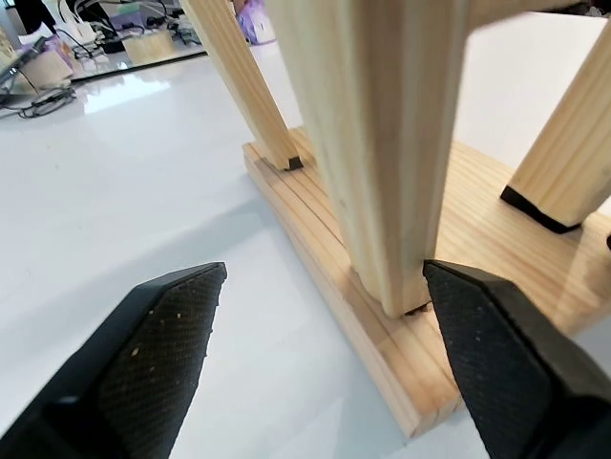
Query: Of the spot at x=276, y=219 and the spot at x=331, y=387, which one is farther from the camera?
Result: spot at x=276, y=219
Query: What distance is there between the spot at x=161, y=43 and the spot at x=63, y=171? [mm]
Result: 552
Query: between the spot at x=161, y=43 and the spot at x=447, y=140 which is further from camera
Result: spot at x=161, y=43
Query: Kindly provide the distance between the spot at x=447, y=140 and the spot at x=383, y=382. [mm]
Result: 90
